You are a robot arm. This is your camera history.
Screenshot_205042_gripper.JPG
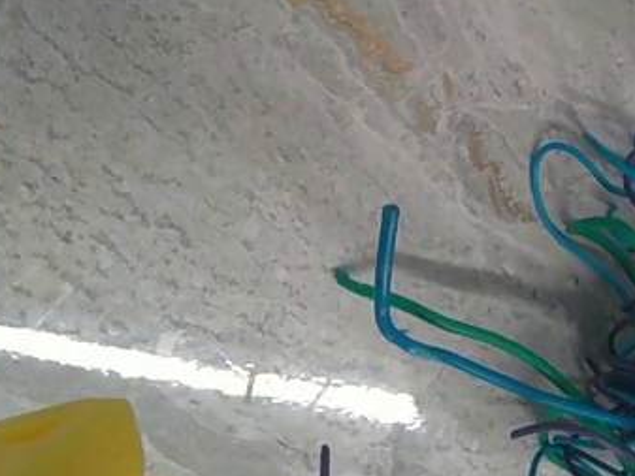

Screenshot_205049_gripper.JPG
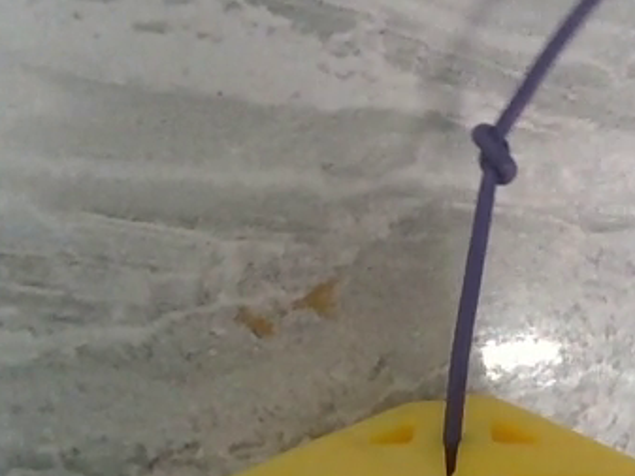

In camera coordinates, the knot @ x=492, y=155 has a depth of 8.6 cm.
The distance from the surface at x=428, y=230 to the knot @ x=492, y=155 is 1.2 cm.
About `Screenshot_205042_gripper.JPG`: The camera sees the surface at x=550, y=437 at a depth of 21.1 cm.
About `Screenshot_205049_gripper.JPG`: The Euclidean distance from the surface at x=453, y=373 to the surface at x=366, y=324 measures 1.2 cm.
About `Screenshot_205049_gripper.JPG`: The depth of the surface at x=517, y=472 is 7.2 cm.
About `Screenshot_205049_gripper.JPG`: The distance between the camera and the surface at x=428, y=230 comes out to 8.8 cm.
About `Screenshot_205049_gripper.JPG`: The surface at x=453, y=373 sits 9.0 cm from the camera.
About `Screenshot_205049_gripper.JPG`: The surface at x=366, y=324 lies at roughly 9.0 cm from the camera.
